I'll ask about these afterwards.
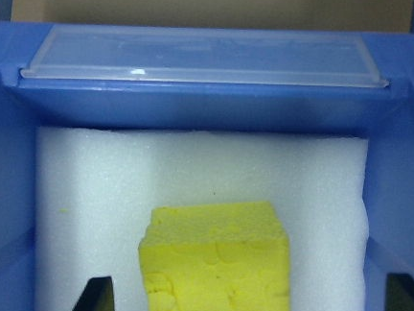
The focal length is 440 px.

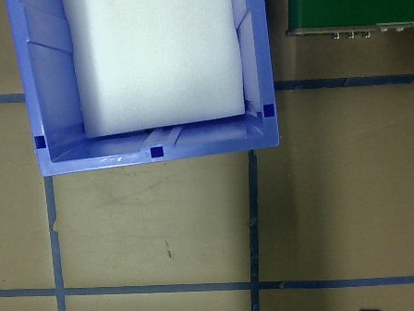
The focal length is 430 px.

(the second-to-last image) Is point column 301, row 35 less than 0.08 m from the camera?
no
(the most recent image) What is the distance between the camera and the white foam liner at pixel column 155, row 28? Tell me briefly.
0.438 m, roughly.
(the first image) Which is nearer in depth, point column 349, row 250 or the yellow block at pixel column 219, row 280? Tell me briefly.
That's the yellow block at pixel column 219, row 280.
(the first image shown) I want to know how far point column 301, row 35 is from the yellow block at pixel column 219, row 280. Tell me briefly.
My estimate is 0.116 m.
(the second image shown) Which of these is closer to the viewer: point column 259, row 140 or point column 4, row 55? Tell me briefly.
Pretty sure it's point column 259, row 140.
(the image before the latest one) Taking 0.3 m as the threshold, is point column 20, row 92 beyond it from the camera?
no
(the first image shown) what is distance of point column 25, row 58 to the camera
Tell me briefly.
Depth: 0.190 m.
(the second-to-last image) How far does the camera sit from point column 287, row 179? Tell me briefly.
Roughly 0.228 m from the viewpoint.
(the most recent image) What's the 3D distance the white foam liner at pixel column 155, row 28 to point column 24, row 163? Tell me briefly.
That's roughly 0.220 m.
